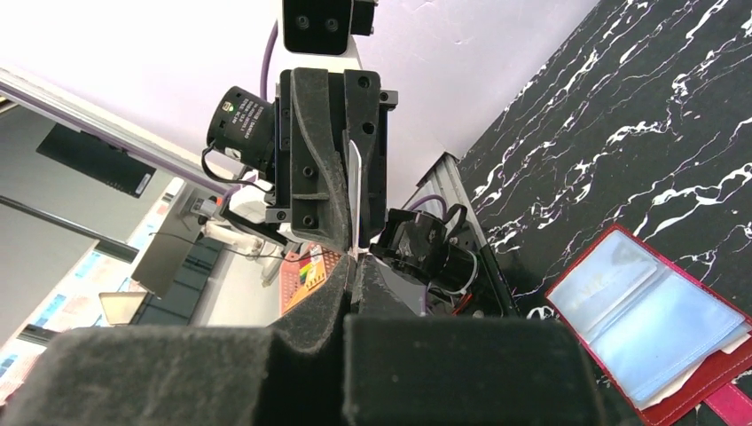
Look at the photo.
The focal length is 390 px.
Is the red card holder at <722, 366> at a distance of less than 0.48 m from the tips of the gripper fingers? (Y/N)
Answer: Y.
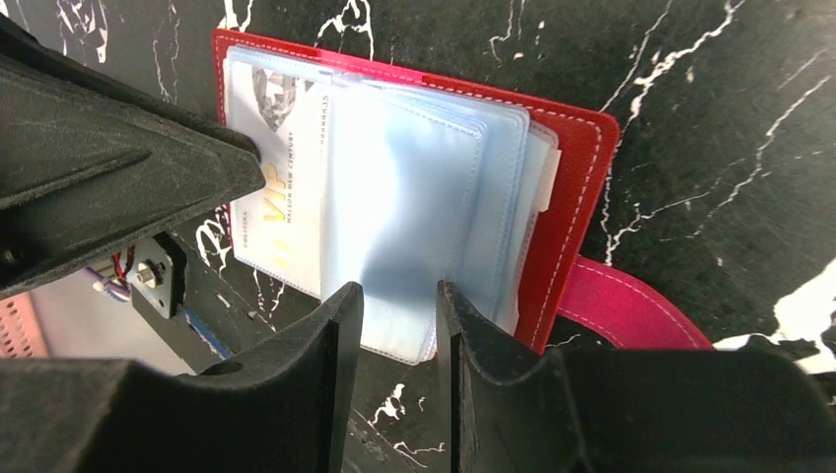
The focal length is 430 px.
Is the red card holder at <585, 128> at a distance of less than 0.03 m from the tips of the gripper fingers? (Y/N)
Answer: N.
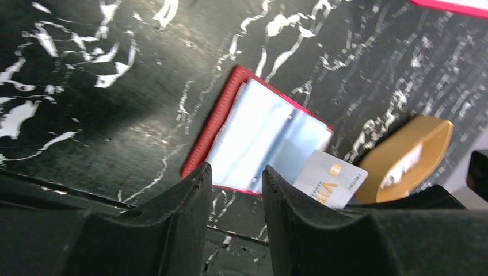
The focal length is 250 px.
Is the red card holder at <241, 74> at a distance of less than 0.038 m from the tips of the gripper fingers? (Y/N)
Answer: N.
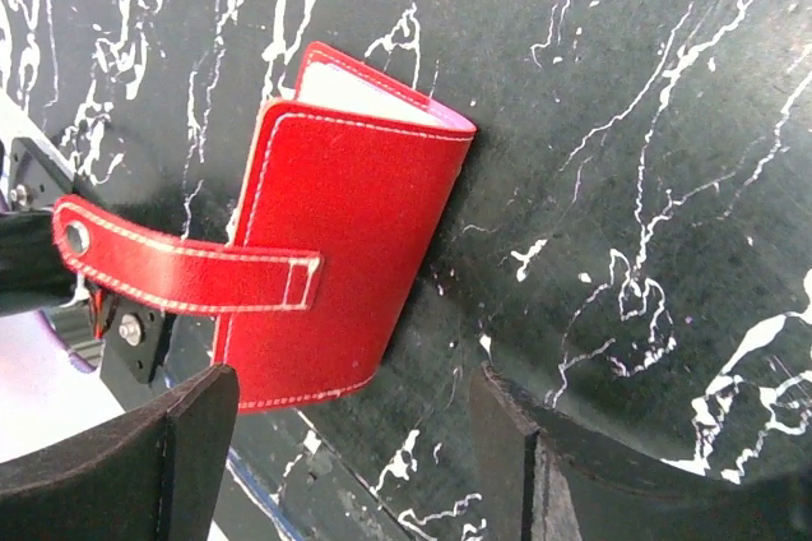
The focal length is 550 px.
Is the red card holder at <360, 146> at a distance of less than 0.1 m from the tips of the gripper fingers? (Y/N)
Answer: Y.
